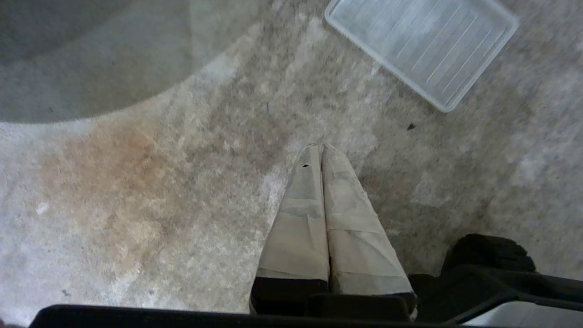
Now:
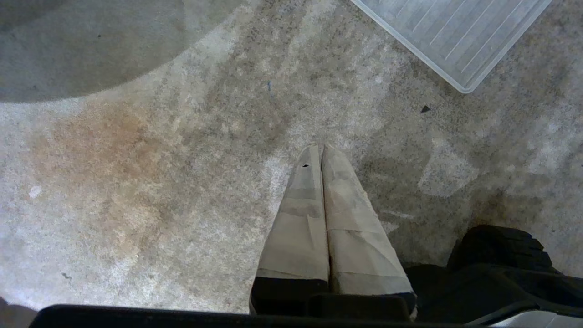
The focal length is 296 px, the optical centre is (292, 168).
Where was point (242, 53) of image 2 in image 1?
[243, 77]
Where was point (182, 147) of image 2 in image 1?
[186, 164]
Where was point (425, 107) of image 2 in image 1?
[411, 125]
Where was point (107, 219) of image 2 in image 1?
[110, 234]
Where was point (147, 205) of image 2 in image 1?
[150, 219]
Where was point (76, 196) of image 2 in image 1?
[82, 212]
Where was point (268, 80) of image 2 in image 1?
[267, 101]
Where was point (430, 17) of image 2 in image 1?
[411, 46]
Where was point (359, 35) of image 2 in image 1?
[349, 61]
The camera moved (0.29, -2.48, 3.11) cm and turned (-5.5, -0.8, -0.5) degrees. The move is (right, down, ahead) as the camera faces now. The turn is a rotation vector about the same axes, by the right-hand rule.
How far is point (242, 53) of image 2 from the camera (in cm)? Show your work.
Match in image 1: (243, 77)
Lens distortion: small
Without the rotation = (243, 77) rotated by (5.5, 0.8, 0.5) degrees = (247, 45)
Shift in y = 45 − 53 = -8 px, too small to triangulate
Estimated depth ≈ 45.4 cm
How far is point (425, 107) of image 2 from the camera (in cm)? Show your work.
Match in image 1: (411, 125)
Lens distortion: small
Without the rotation = (411, 125) rotated by (5.5, 0.8, 0.5) degrees = (419, 96)
Shift in y = 96 − 107 = -11 px
Pixels from centre = 96 − 168 = -72 px
Depth = (focal length × move down − pixels from centre × move ahead) / shift = (296 × (-2.48) − (-72) × 3.11) / (-11) = (-734.08 − (-223.92)) / (-11) = -510.16 / (-11) = 46.4 cm
